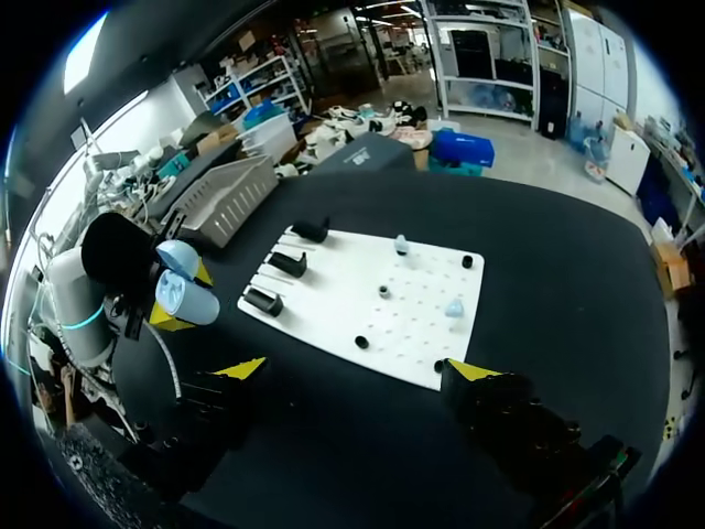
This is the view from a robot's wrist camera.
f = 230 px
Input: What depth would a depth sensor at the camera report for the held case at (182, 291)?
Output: 3.9 inches
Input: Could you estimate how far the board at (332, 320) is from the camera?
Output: 10.0 inches
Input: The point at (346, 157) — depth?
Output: 28.4 inches
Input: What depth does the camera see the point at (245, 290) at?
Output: 12.4 inches
